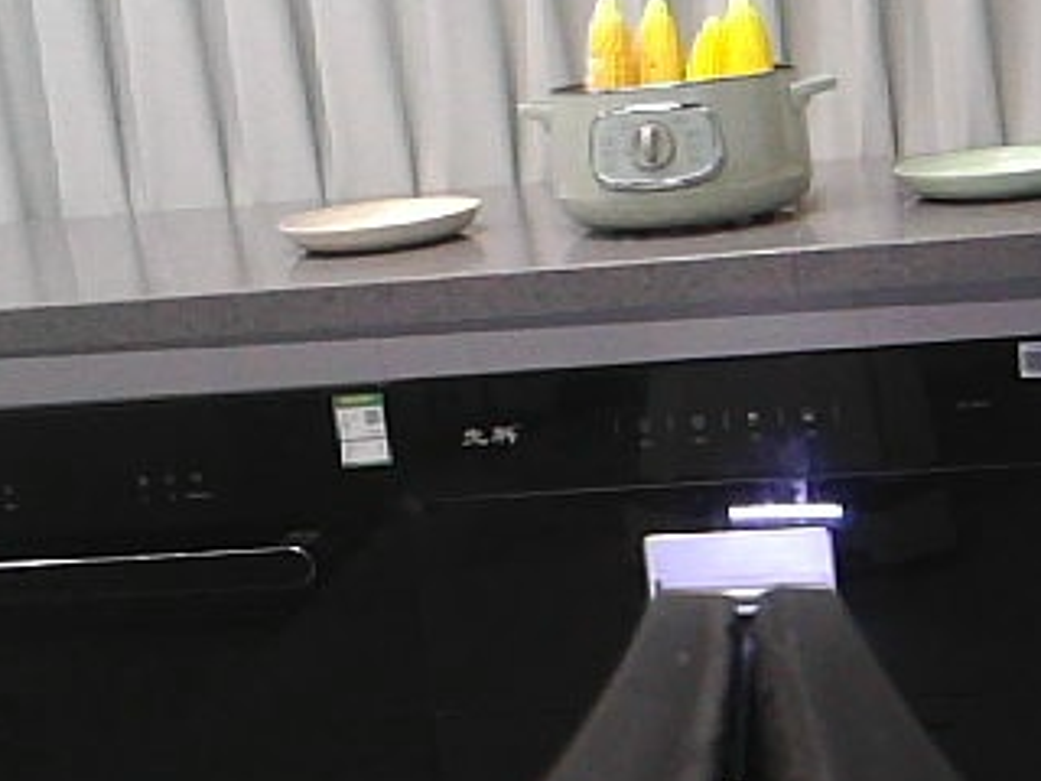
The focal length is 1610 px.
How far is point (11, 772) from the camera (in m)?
1.503
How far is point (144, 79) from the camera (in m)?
2.015
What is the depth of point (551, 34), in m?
1.926
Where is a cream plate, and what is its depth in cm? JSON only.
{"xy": [392, 222], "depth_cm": 150.7}
